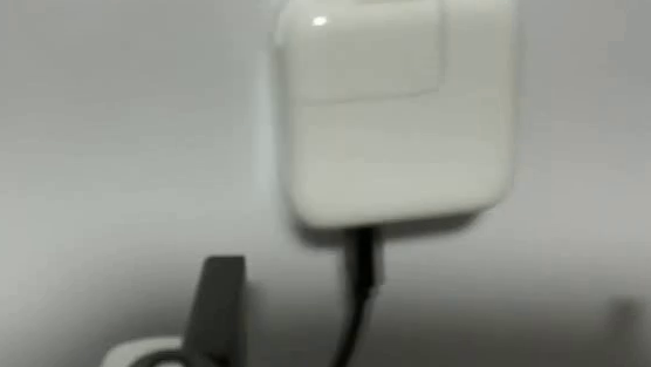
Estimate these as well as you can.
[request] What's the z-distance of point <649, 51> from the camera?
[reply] 199 millimeters.
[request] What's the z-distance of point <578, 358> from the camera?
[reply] 227 millimeters.
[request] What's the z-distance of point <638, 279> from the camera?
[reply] 222 millimeters.
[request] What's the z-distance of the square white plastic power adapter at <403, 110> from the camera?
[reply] 175 millimeters.
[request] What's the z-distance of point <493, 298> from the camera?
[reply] 216 millimeters.
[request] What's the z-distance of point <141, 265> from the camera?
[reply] 196 millimeters.
